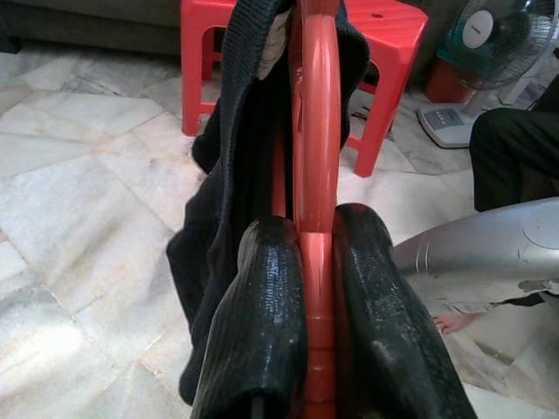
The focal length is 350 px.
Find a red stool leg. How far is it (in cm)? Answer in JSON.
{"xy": [190, 35], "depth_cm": 99.8}
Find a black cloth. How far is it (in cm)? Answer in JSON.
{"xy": [233, 148], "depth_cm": 12.1}
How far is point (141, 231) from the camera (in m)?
0.958
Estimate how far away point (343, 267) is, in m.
0.069
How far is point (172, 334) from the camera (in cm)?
81.1
